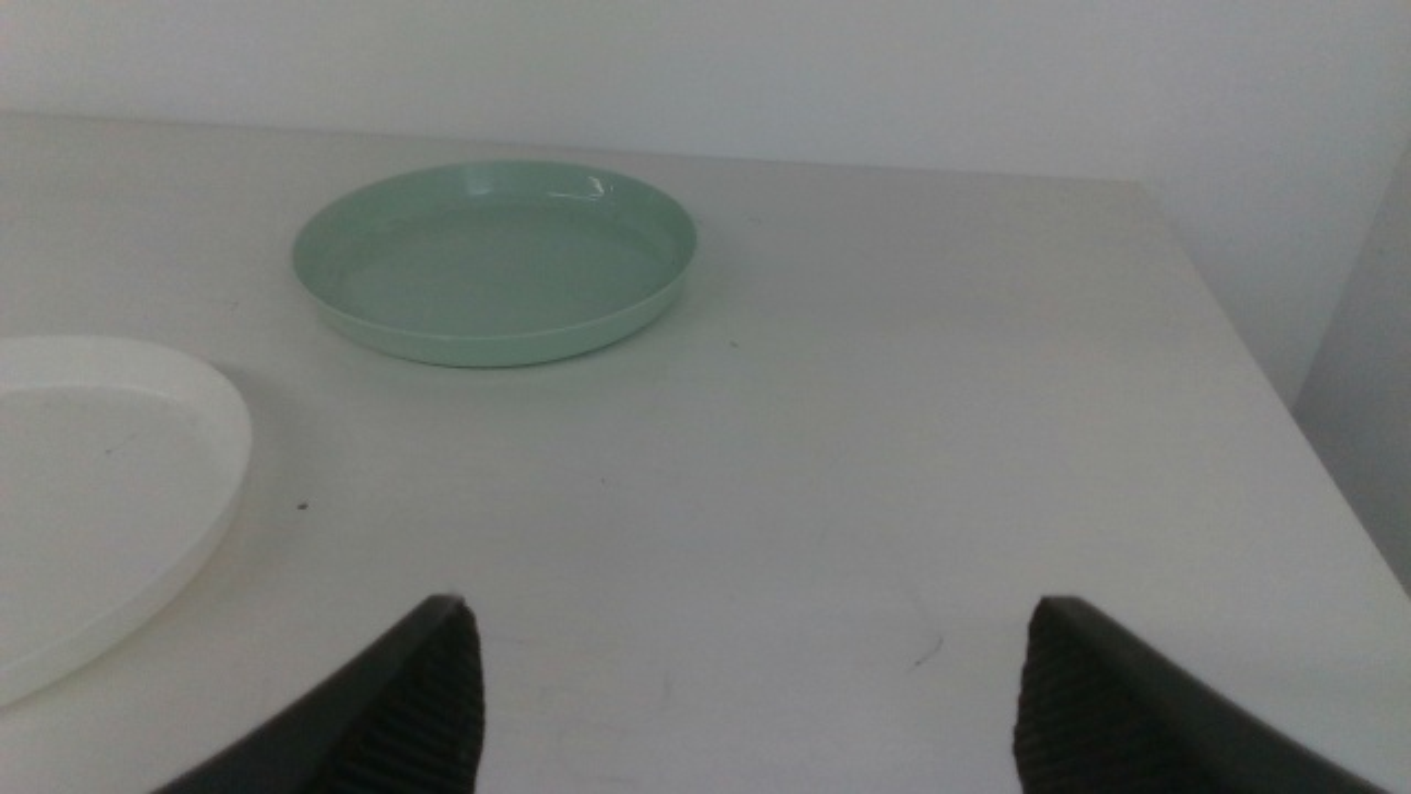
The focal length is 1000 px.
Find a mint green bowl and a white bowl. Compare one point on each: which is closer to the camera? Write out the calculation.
Mint green bowl: pixel (497, 261), depth ≈ 48.6 cm
White bowl: pixel (91, 497), depth ≈ 33.8 cm
Depths: 33.8 < 48.6
Closer: white bowl
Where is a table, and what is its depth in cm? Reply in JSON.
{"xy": [927, 442], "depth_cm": 38.4}
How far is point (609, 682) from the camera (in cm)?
28.6
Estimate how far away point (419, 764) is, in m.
0.095
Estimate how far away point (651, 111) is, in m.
0.602
